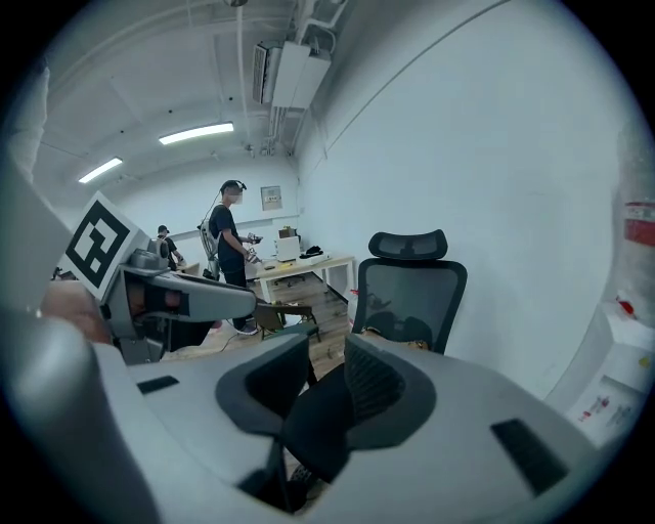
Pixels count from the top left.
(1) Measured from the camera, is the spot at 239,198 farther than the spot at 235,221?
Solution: no
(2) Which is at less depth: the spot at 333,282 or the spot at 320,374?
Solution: spot at 320,374
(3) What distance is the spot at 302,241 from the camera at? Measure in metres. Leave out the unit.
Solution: 3.64
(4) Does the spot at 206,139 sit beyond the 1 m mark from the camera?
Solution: yes
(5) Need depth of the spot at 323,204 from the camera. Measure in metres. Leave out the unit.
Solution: 2.21
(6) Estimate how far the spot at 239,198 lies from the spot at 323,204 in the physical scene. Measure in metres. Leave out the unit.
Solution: 1.17
